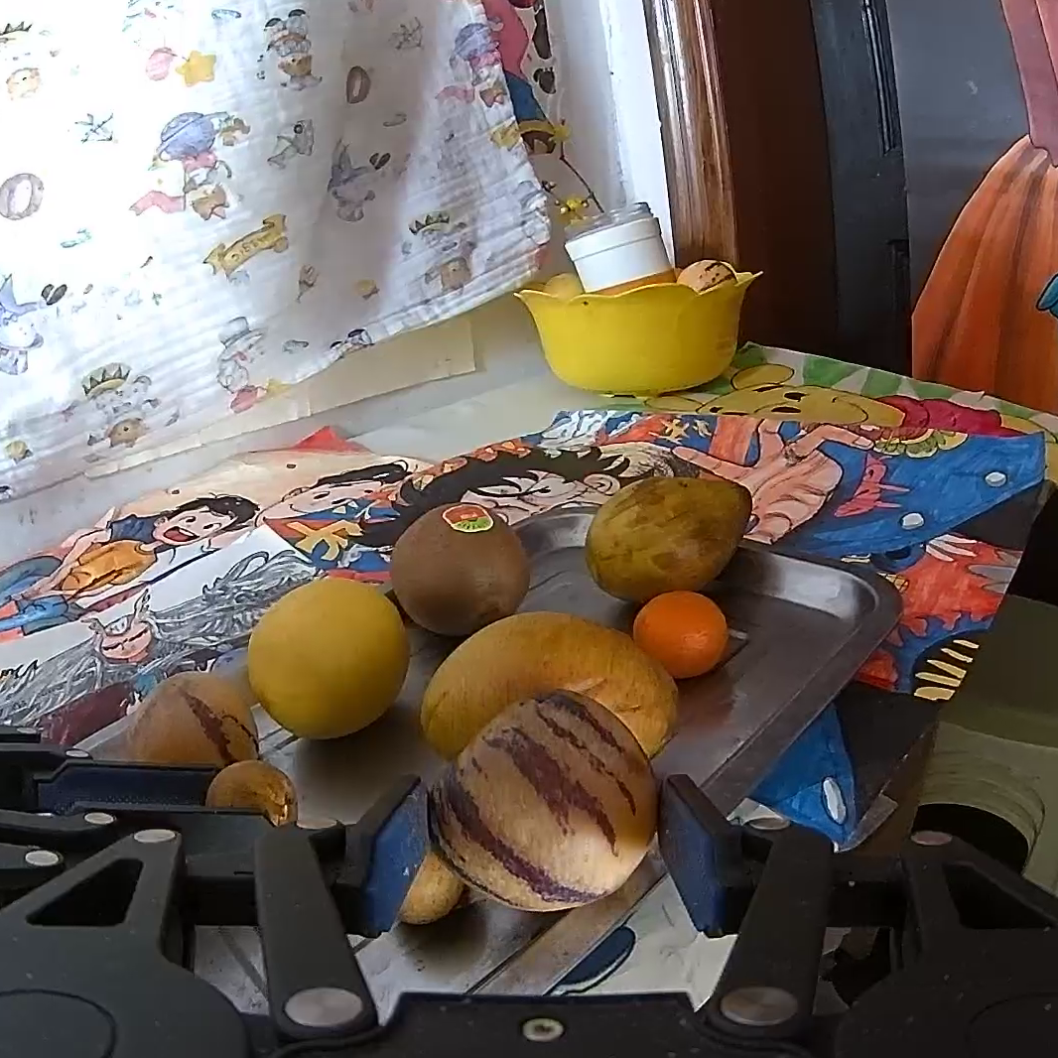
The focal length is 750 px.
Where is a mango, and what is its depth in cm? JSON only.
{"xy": [670, 533], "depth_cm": 29.0}
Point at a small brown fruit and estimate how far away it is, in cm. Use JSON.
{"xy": [196, 717], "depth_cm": 22.6}
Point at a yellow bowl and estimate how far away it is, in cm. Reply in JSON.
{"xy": [647, 340], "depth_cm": 57.6}
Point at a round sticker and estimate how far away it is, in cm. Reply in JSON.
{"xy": [471, 519], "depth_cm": 31.1}
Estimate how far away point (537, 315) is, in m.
0.623
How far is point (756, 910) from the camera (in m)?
0.073
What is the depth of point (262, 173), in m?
0.448
